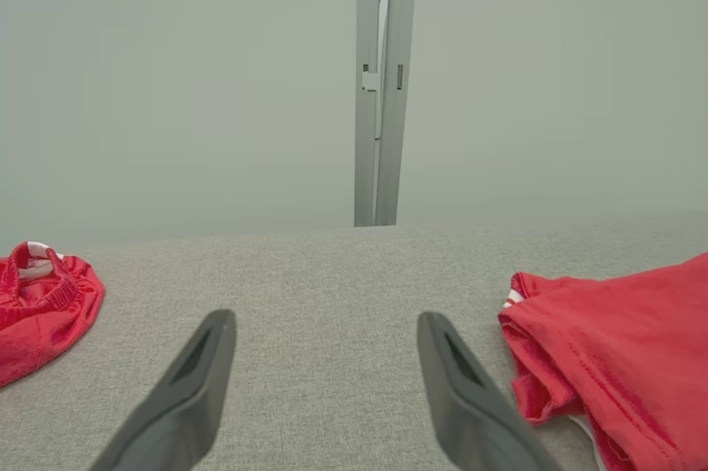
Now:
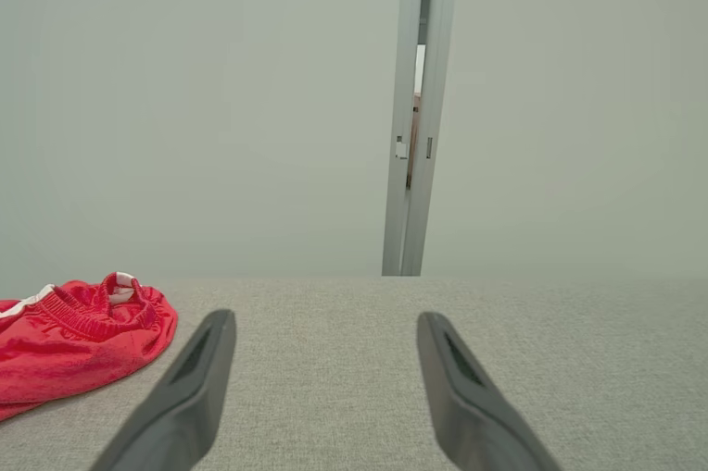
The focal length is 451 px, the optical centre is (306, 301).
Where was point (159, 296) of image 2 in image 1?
[84, 267]
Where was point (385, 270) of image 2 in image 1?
[358, 215]
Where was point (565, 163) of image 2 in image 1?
[551, 89]
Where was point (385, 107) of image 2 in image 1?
[348, 31]
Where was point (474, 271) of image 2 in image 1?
[454, 215]
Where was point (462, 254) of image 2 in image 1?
[440, 196]
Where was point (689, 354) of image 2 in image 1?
hidden
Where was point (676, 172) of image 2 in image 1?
[670, 95]
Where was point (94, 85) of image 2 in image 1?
[6, 20]
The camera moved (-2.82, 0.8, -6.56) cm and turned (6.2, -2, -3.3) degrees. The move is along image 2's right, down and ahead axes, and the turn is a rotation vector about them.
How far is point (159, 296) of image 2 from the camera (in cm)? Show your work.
In image 1: (84, 267)
Lens distortion: small
Without the rotation = (84, 267) rotated by (-6.2, 2, 3.3) degrees = (105, 304)
Disparity in x = 105 − 159 = -54 px
Pixels from centre = 105 − 306 = -201 px
Depth = (focal length × move right − pixels from centre × move ahead) / disparity = (451 × (-2.82) − (-201) × (-6.56)) / (-54) = (-1271.82 − 1318.56) / (-54) = -2590.38 / (-54) = 48.0 cm
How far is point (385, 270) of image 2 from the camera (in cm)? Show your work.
In image 1: (358, 215)
Lens distortion: small
Without the rotation = (358, 215) rotated by (-6.2, 2, 3.3) degrees = (377, 268)
Disparity in x = 377 − 385 = -8 px, too small to triangulate
Depth by eye ≈ 88.0 cm
